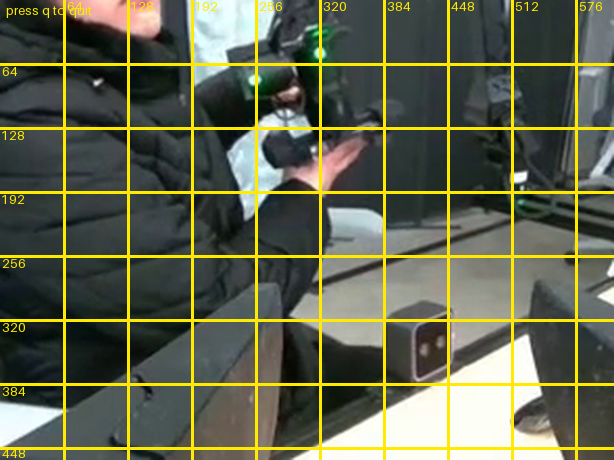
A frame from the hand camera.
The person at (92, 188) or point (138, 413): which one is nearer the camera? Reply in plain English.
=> Point (138, 413) is nearer the lens.
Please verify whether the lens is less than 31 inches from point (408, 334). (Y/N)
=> Y
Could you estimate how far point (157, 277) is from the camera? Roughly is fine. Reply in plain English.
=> It's roughly 21 inches from the lens.
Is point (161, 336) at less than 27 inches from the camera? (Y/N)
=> Y
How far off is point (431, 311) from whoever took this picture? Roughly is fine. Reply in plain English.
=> The depth is 19 inches.
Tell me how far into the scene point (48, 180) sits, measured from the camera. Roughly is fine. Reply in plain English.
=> Roughly 21 inches.
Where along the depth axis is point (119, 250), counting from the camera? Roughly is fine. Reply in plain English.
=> Roughly 21 inches.
